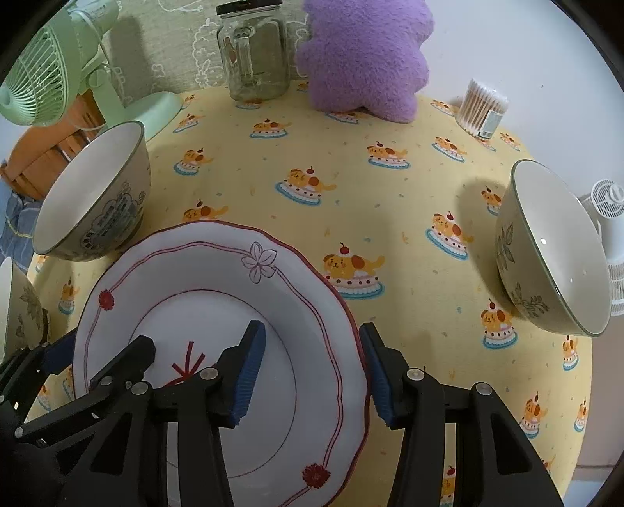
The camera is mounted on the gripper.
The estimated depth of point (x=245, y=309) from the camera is 130 mm.
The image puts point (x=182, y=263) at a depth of 126 mm.
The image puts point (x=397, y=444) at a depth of 101 mm.
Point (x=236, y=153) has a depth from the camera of 193 mm.
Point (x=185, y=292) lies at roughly 133 mm from the camera.
